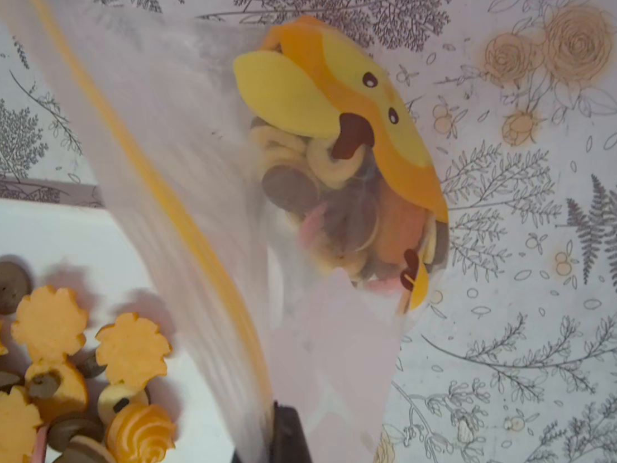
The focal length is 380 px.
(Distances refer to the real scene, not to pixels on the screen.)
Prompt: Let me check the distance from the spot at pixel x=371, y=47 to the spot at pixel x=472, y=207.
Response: 11.0 cm

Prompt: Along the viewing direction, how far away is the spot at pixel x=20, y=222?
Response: 21.6 cm

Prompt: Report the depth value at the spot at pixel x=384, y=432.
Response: 24.8 cm

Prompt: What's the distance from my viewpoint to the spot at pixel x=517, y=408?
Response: 25.4 cm

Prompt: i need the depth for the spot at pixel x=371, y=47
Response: 23.2 cm

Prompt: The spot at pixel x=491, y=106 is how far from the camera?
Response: 24.0 cm

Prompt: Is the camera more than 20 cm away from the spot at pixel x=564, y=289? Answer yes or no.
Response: yes

